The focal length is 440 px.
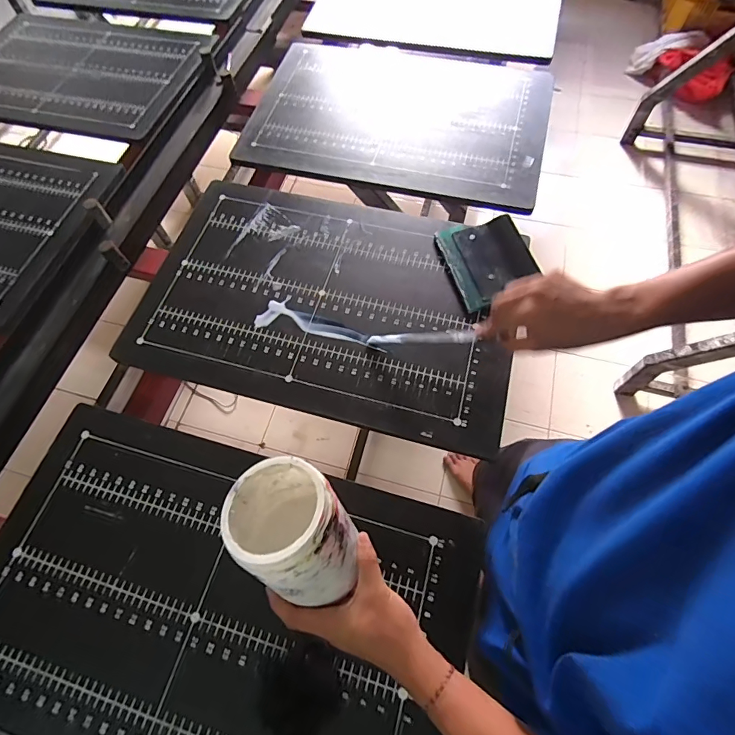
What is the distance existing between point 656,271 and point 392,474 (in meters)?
1.679

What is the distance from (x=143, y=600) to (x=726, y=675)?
556 millimetres

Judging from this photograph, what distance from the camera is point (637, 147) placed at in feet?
7.404

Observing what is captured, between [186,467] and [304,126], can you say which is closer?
[186,467]

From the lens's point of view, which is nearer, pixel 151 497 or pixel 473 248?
pixel 151 497

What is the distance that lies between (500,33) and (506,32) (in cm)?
2.2

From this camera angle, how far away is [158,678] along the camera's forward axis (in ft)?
1.631

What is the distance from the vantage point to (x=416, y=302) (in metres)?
0.720

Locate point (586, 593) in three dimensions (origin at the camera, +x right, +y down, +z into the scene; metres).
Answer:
(0.169, 0.173, 0.349)

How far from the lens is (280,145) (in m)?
0.903

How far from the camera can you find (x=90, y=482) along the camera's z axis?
0.591 m

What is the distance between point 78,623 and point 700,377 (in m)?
1.828

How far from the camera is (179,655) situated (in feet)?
1.661

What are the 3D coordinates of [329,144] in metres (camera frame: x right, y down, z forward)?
(-0.079, -0.461, 0.897)

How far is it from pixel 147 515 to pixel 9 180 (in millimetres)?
795

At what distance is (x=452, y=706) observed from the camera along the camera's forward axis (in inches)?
15.12

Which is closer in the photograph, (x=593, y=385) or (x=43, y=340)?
(x=43, y=340)

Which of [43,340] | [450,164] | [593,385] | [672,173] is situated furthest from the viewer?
[672,173]

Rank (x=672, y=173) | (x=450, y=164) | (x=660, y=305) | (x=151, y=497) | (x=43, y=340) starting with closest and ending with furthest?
(x=660, y=305)
(x=151, y=497)
(x=43, y=340)
(x=450, y=164)
(x=672, y=173)

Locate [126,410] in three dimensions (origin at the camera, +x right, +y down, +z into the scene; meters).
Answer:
(-0.415, 0.074, 0.748)

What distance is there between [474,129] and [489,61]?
0.818 ft

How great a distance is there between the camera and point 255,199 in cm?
82.2

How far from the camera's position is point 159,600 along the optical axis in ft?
1.740
